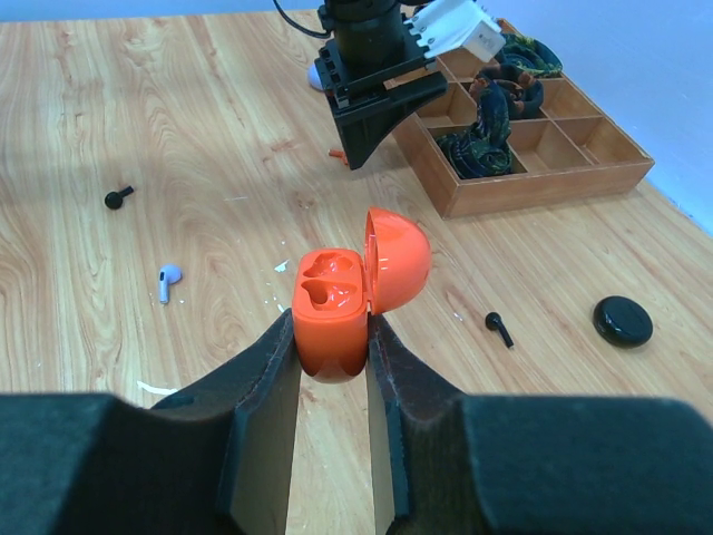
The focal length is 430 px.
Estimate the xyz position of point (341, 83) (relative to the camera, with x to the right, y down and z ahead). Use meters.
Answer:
(-0.010, -0.149, 0.354)

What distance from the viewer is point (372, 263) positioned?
0.12 m

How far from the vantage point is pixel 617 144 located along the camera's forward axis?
521 mm

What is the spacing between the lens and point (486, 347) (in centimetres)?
36.2

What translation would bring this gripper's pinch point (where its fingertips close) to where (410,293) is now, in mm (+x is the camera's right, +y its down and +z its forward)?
(21, -12, -35)

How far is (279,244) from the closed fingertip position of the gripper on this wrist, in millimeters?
257

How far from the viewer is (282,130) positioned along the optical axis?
49.7 centimetres

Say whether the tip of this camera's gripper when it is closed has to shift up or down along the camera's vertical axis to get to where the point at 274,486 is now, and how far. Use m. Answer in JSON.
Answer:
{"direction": "down", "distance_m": 0.027}

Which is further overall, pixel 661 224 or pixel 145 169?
pixel 661 224

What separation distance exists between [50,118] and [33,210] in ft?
0.44

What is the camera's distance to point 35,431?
0.03 m

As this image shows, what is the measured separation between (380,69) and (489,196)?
0.559ft

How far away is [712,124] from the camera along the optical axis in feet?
1.62

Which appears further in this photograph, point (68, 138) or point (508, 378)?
point (68, 138)

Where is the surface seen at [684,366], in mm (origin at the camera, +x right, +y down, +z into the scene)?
(294, 90, 380)

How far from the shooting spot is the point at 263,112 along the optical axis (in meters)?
0.51

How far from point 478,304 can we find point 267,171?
0.25 meters

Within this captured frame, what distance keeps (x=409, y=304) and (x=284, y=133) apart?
254 mm

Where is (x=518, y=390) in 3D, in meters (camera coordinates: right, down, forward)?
(0.131, 0.100, 0.342)

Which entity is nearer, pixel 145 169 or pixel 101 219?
pixel 101 219

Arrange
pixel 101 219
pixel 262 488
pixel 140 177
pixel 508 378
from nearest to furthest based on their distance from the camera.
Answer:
pixel 262 488 → pixel 508 378 → pixel 101 219 → pixel 140 177

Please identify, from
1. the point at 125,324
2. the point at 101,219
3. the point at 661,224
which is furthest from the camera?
the point at 661,224

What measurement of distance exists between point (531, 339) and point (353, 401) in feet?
0.55

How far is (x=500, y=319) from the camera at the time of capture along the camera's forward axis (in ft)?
1.22

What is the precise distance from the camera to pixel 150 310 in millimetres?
337

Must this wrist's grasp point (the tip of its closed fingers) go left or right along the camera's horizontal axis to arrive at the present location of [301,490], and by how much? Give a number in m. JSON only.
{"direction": "left", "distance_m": 0.027}

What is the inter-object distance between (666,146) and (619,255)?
0.20 meters
